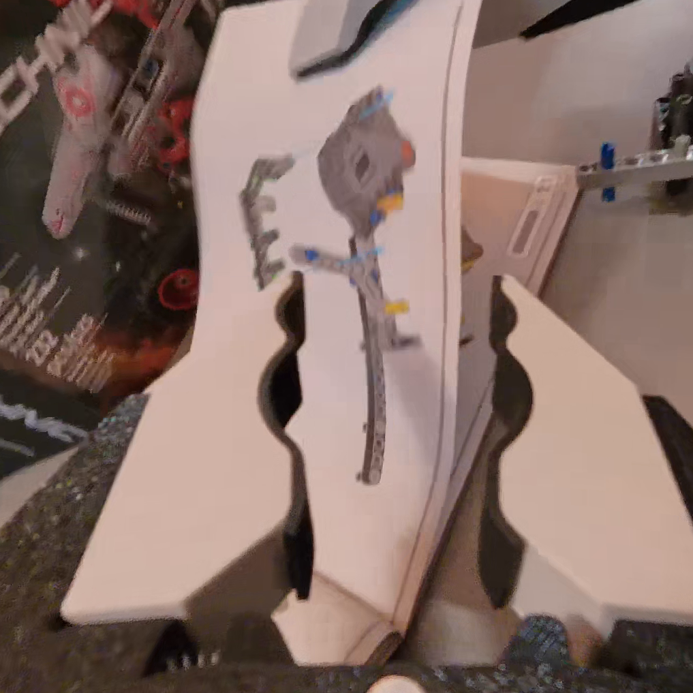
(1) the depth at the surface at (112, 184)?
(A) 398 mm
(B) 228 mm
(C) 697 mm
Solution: (B) 228 mm
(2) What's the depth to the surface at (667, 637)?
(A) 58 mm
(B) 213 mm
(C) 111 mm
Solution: (A) 58 mm
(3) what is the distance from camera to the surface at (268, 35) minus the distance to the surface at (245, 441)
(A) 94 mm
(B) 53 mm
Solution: (A) 94 mm
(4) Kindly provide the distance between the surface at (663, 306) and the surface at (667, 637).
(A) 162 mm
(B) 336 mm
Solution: (A) 162 mm
